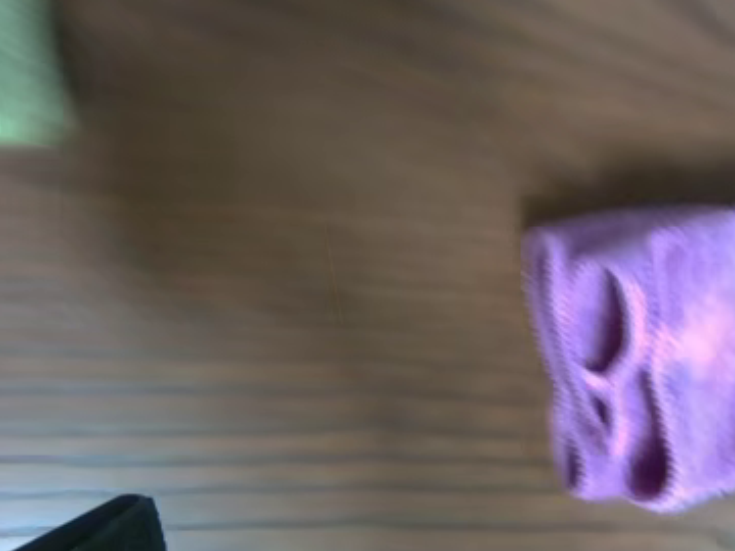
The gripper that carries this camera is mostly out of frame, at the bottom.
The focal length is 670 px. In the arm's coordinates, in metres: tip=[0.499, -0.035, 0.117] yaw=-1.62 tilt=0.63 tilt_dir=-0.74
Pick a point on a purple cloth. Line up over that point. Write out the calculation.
Purple cloth: at (707, 309)
Where the gripper would land: (285, 410)
Gap right in the image ≈ 0.133 m
Gap up in the image ≈ 0.035 m
Image right, in the arm's axes = (cos(yaw), sin(yaw)) = (cos(-1.62), sin(-1.62)) = (-0.049, -0.999)
Image up, in the arm's axes = (-sin(yaw), cos(yaw)) = (0.999, -0.049)
Move = gap right · image right + gap up · image up = 0.133 · (-0.049, -0.999) + 0.035 · (0.999, -0.049) = (0.028, -0.135) m
Target = tip + move = (0.499, -0.035) + (0.028, -0.135) = (0.527, -0.170) m
Length of the move = √(0.028² + (-0.135)²) = 0.138 m
Lined up before moving (within 0.02 m)? 0.138 ≥ 0.02, so no
